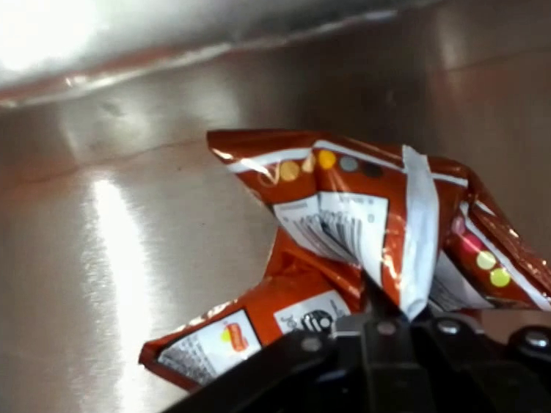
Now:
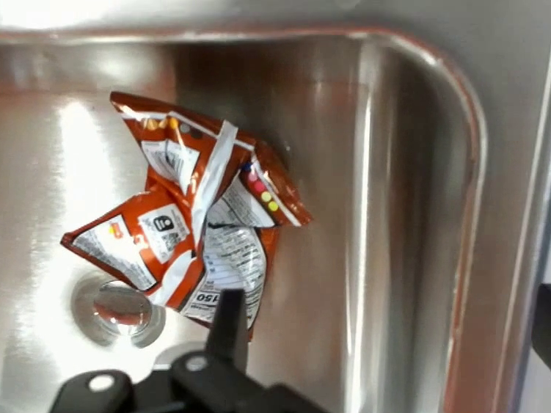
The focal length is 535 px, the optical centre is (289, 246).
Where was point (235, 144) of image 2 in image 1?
[435, 179]
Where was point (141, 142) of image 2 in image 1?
[273, 207]
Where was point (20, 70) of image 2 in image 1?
[75, 136]
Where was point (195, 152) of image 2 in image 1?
[379, 202]
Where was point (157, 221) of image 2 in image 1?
[307, 320]
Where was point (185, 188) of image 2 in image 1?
[373, 263]
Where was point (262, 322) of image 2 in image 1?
out of view
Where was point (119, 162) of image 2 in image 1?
[228, 236]
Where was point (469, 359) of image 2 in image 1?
out of view
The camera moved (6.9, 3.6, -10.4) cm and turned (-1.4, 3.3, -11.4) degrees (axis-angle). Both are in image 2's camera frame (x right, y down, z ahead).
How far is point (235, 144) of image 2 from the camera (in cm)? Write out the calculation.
Same point in image 1: (435, 179)
Lens distortion: small
Without the rotation = (435, 179) rotated by (1.4, -3.3, 11.4) degrees = (414, 194)
Parallax in x = 414 - 235 = 179 px
Pixels from centre = 414 - 289 = 125 px
Depth = (focal length * move right - pixels from centre * move ahead) / parallax = (535 * 6.9 - 125 * (-10.4)) / 179 = (3691.5 - (-1300)) / 179 = 4991.5 / 179 = 27.9 cm
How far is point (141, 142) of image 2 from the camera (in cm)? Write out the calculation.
Same point in image 1: (273, 207)
Lens distortion: small
Without the rotation = (273, 207) rotated by (1.4, -3.3, 11.4) degrees = (252, 188)
Parallax in x = 252 - 141 = 111 px
Pixels from centre = 252 - 289 = -37 px
Depth = (focal length * move right - pixels from centre * move ahead) / parallax = (535 * 6.9 - (-37) * (-10.4)) / 111 = (3691.5 - 384.8) / 111 = 3306.7 / 111 = 29.8 cm
